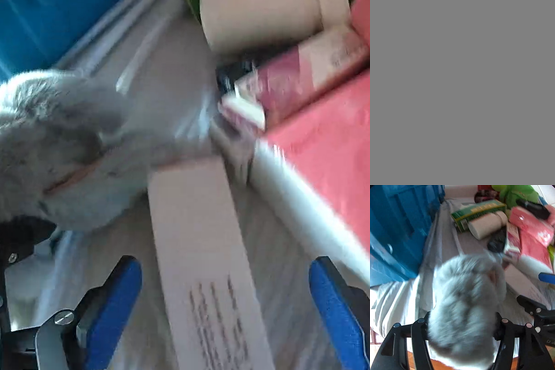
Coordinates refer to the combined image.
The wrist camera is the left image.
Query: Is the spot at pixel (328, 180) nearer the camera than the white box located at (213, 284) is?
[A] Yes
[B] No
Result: A
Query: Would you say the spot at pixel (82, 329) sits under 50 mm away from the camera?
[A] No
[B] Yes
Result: A
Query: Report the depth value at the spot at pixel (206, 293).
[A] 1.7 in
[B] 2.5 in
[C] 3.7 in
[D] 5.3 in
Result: D
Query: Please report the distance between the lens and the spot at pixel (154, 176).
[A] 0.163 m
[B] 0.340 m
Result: A
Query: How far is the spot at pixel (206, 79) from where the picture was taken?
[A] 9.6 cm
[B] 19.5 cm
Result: B
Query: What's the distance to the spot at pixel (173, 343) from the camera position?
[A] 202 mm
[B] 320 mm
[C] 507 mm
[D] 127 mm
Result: D
